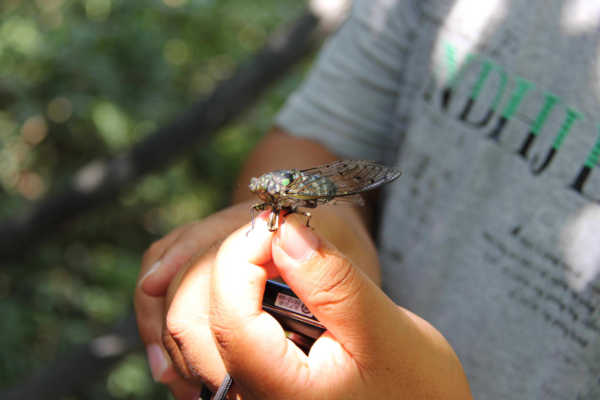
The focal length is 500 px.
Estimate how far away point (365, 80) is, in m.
0.250
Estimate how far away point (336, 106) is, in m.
0.256
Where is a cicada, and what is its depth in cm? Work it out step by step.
Position in the image: (318, 187)
Edge pixels: (252, 206), (399, 170)
Size in the image = √((399 - 252)² + (206 - 170)²) = 151 px
Actual size ≈ 6.0 cm
Depth = focal length · actual size / size in the image = 500 · 6.0 / 151 = 19.9 cm
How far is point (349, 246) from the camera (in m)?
0.204
